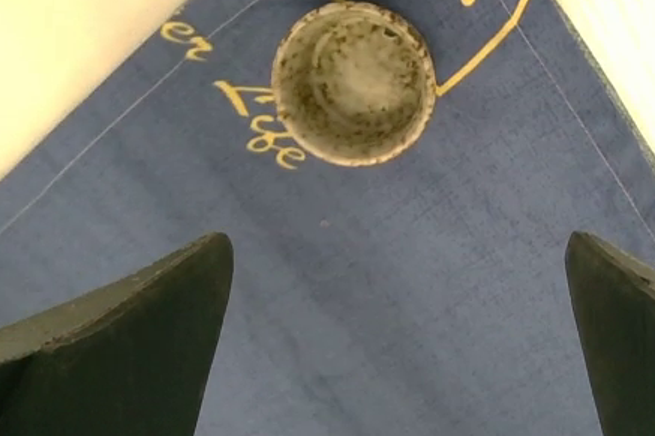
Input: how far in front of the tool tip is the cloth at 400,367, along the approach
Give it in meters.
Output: Approx. 0.047 meters.
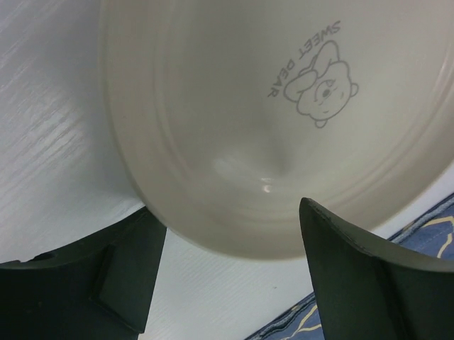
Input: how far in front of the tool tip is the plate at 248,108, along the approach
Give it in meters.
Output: Approx. 0.029 meters.
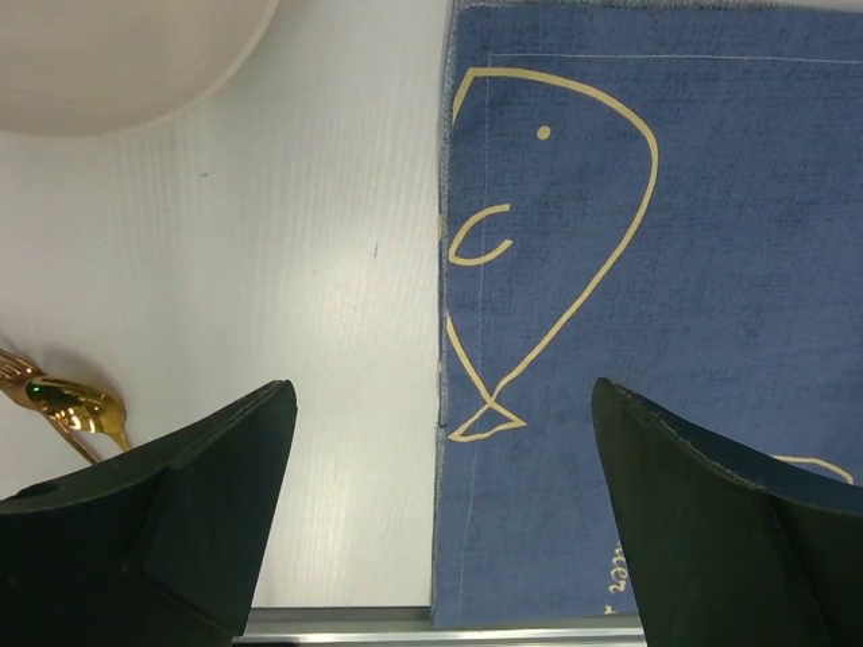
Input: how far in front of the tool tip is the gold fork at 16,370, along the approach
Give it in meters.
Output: Approx. 0.071 meters.
